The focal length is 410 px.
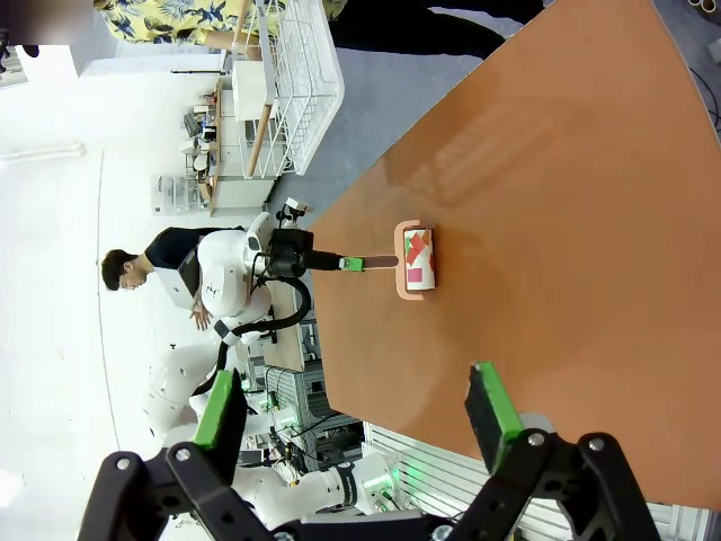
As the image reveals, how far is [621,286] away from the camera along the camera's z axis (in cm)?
37.6

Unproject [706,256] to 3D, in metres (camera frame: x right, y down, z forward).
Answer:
(0.320, -0.020, 0.280)

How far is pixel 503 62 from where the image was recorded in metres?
0.497

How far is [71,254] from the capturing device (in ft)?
9.950

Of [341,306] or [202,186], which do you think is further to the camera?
[202,186]

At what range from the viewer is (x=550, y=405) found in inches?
18.78

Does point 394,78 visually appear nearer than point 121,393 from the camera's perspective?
Yes

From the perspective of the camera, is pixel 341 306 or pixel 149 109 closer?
pixel 341 306

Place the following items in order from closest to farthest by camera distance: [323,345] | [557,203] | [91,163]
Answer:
[557,203] < [323,345] < [91,163]

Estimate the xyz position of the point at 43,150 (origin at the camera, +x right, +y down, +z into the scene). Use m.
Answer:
(-3.075, -1.238, 2.946)

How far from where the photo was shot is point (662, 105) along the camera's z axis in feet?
0.980

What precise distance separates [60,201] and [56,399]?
1809mm

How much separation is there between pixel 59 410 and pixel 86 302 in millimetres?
1007

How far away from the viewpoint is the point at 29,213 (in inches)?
112.73

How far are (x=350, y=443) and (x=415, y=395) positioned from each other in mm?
1836

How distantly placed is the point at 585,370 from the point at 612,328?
0.216 feet

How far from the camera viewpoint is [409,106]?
2130 mm

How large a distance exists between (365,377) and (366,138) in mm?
1971

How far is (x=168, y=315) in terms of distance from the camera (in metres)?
3.393

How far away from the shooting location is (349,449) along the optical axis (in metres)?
2.426

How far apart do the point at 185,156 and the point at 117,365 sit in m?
2.084

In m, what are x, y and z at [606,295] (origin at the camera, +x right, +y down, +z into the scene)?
(0.271, 0.019, 0.395)

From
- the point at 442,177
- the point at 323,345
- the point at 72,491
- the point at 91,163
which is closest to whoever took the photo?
the point at 442,177
